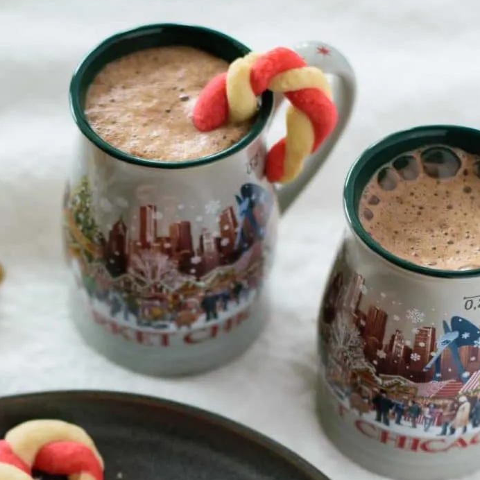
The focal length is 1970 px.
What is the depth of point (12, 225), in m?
0.744
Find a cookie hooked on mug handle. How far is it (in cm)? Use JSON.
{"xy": [302, 112], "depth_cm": 64.1}
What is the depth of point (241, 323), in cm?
69.2
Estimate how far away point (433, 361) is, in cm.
62.8
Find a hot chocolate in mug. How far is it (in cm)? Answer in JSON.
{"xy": [179, 223], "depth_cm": 64.2}
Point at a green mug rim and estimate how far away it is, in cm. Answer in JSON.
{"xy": [161, 39], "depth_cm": 66.2}
